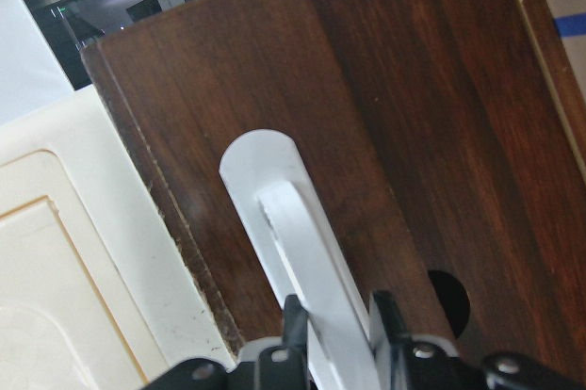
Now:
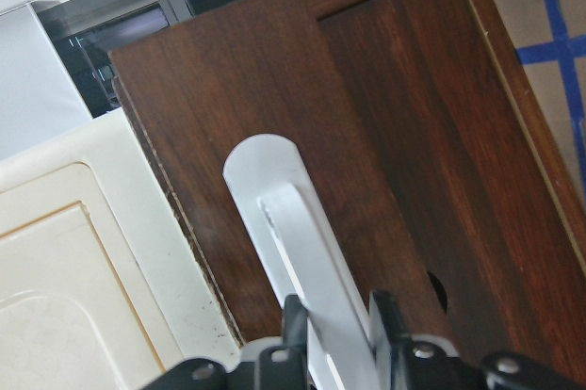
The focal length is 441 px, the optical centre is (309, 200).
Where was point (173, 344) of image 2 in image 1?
[160, 358]
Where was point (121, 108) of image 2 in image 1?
[93, 85]
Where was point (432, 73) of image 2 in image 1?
[459, 45]
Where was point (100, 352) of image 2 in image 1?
[75, 370]
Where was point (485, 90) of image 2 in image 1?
[518, 67]
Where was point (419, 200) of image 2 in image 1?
[441, 193]
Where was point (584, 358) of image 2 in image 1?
out of view
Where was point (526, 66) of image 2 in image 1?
[565, 39]
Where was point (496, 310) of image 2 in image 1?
[524, 316]
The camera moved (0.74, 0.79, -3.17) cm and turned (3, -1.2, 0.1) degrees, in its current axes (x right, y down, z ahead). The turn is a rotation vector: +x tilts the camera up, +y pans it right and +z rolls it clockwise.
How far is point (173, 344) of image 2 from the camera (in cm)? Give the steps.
Match in image 1: (160, 358)
Lens distortion: small
Corrected for the turn = (160, 358) rotated by (-3, 1.2, -0.1) degrees = (168, 384)
Parallax in y = 384 - 344 = 40 px
Pixels from centre = 384 - 200 = 184 px
Depth = (focal length * move down - pixels from centre * move ahead) / parallax = (441 * 0.79 - 184 * (-3.17)) / 40 = (348.39 - (-583.28)) / 40 = 931.67 / 40 = 23.3 cm
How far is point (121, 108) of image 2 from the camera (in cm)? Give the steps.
Match in image 1: (93, 85)
Lens distortion: small
Corrected for the turn = (93, 85) rotated by (-3, 1.2, -0.1) degrees = (107, 111)
Parallax in x = 107 - 121 = -14 px
Pixels from centre = 107 - 309 = -202 px
Depth = (focal length * move right - pixels from centre * move ahead) / parallax = (441 * 0.74 - (-202) * (-3.17)) / (-14) = (326.34 - 640.34) / (-14) = -314 / (-14) = 22.4 cm
